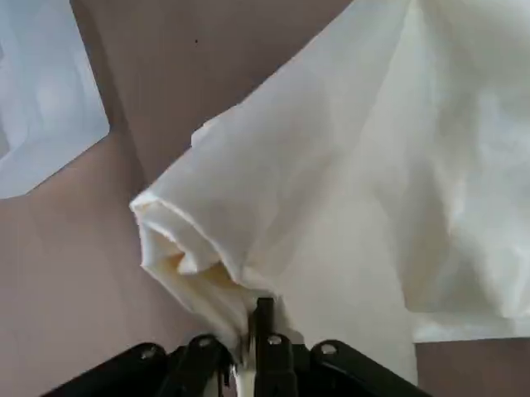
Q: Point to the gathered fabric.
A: [249, 239]
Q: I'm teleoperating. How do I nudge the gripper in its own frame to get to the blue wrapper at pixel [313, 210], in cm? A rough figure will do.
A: Not in view.
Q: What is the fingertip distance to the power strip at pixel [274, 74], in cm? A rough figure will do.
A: No power strip in view.
